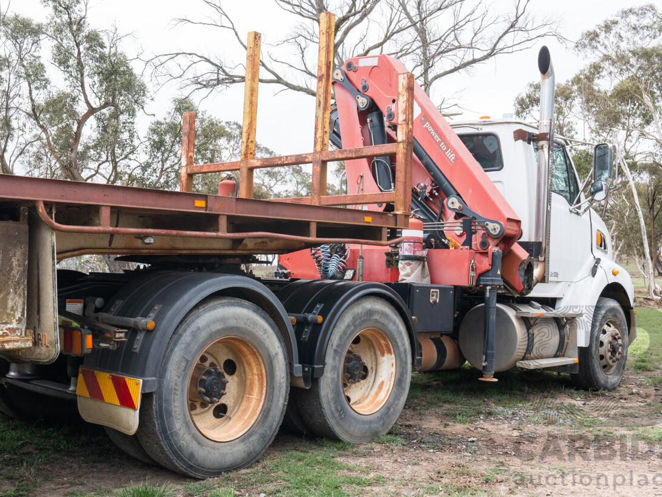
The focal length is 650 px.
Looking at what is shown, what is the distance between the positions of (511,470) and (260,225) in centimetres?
248

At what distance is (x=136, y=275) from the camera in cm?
433

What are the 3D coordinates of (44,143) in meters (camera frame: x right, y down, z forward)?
(-8.64, -3.17, 19.39)

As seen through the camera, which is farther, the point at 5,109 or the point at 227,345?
the point at 5,109

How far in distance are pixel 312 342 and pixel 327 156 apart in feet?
5.80

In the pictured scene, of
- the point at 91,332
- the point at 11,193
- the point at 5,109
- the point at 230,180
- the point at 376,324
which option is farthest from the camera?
the point at 5,109

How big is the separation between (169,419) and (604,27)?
26.8 m

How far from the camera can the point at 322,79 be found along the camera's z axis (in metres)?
5.47

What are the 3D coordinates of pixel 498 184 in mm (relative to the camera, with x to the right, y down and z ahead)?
(1775, -683, 6979)

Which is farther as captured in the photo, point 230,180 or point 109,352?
point 230,180

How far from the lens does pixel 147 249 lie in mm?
3950

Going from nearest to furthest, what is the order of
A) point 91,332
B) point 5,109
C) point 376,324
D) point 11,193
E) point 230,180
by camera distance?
point 11,193, point 91,332, point 376,324, point 230,180, point 5,109

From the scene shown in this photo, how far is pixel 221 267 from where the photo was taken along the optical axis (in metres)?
4.74

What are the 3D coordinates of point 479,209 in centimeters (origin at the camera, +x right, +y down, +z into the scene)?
(143, -37, 632)

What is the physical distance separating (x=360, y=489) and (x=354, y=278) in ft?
9.20

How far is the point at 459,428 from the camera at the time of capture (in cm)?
567

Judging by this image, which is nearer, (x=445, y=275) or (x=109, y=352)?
(x=109, y=352)

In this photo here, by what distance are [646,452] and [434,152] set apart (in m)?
3.24

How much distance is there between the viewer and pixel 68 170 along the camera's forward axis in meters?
17.6

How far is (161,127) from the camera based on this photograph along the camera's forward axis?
726 inches

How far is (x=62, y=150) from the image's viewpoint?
17.9 meters

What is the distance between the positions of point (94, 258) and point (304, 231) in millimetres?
14575

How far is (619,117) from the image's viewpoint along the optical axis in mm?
26878
